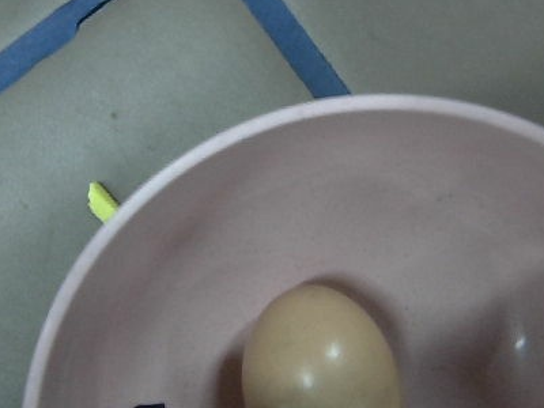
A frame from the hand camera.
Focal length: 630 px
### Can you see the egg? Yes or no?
Yes.

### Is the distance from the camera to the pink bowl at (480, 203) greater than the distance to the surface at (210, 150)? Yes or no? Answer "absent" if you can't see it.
Yes.

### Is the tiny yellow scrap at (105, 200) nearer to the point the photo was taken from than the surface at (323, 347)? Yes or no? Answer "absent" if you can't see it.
No.

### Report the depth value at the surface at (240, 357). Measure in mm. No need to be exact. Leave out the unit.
190

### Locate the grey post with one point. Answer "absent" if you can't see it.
absent

